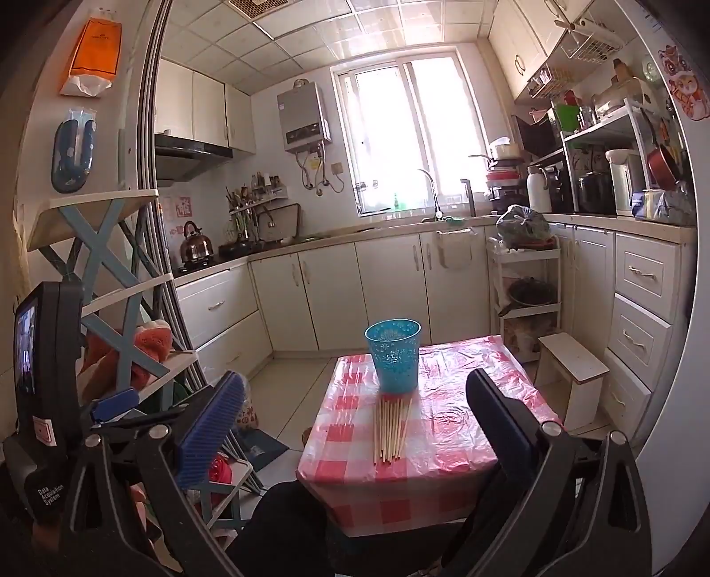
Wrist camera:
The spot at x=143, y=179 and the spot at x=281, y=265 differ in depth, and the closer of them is the spot at x=143, y=179.
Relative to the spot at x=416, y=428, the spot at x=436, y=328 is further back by 1.1 meters.
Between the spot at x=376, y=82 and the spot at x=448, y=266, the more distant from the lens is the spot at x=376, y=82.
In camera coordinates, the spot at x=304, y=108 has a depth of 1.7 meters.
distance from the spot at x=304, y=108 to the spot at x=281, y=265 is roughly 1.3 meters
